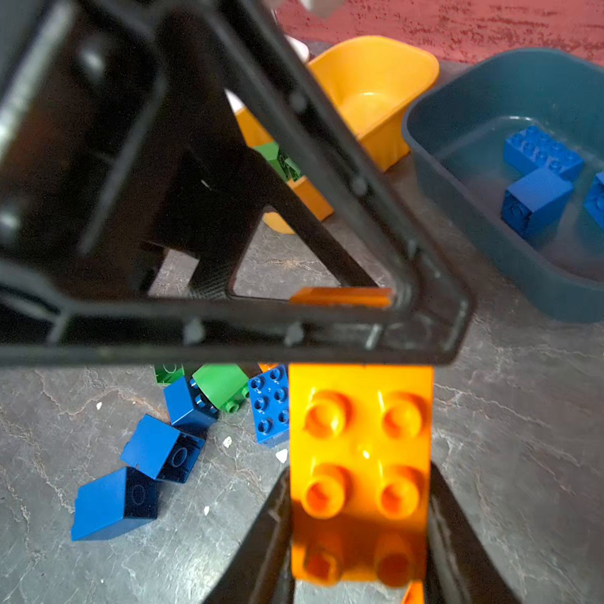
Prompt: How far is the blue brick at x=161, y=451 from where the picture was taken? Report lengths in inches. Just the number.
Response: 9.5

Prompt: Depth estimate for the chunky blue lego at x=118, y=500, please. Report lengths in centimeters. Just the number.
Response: 23.1

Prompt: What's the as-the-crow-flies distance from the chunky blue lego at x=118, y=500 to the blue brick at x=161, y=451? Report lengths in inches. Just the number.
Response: 1.5

